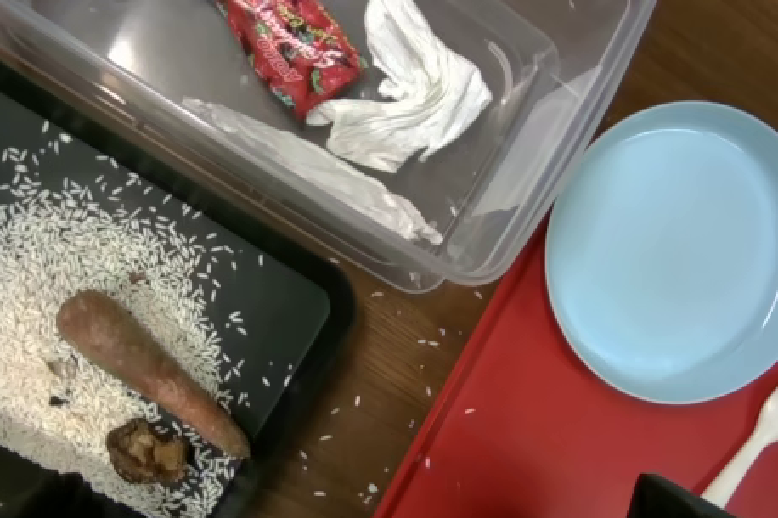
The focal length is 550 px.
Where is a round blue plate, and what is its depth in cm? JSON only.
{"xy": [687, 248], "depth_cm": 35.9}
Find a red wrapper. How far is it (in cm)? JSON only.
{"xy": [304, 58], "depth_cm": 31.0}
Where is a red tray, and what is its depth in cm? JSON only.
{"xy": [520, 469], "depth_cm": 34.7}
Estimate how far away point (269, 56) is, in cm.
30.9
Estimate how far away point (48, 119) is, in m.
0.305
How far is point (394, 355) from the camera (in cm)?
33.8
